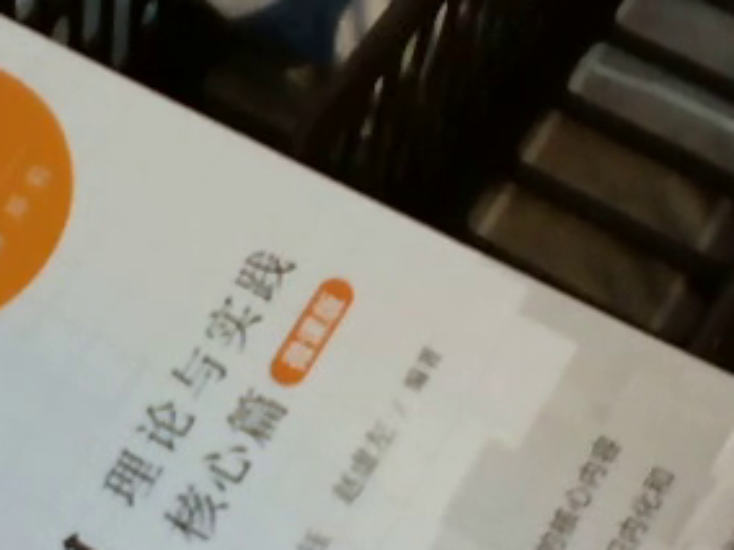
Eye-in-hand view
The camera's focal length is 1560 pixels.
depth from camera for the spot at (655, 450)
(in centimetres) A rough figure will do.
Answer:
22 cm
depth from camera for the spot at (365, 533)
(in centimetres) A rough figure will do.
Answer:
22 cm
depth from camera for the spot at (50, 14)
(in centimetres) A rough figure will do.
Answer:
34 cm
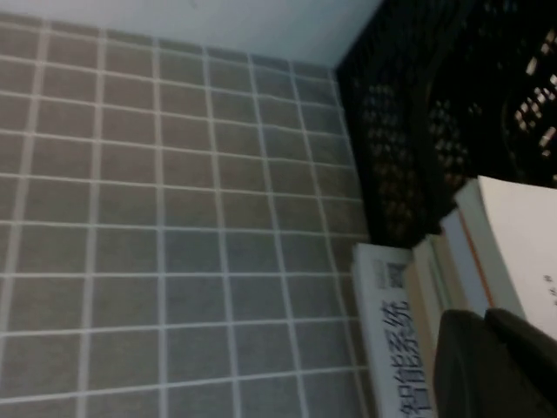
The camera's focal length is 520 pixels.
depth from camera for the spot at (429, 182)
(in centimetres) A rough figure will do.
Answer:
42 cm
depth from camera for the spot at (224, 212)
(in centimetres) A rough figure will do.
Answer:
45 cm
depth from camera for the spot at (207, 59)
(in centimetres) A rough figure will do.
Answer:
56 cm
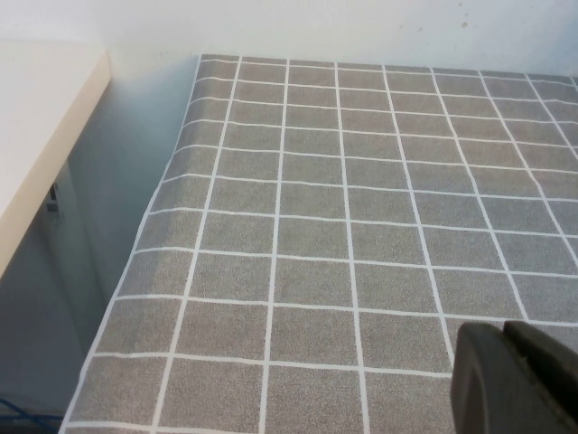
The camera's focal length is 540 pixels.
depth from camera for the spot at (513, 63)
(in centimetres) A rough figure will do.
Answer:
59 cm
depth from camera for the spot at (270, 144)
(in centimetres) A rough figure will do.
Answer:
45 cm
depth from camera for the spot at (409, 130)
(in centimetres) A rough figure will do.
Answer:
49 cm
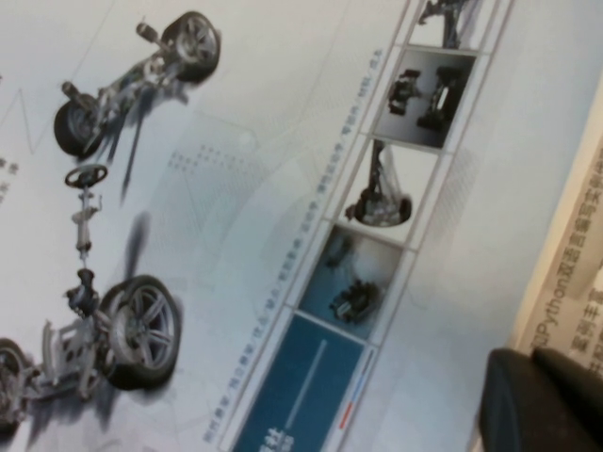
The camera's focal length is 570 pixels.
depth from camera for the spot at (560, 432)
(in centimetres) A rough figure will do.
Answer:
8 cm
